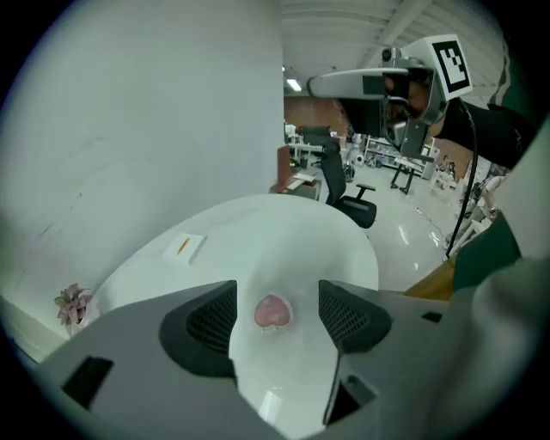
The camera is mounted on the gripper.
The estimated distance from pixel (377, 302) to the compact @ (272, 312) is fourteen centimetres.
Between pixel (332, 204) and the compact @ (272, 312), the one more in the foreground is the compact @ (272, 312).
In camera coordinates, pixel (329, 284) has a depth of eight centimetres.
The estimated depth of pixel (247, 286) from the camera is eighteen centimetres.
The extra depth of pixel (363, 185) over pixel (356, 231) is one hundred fourteen centimetres.
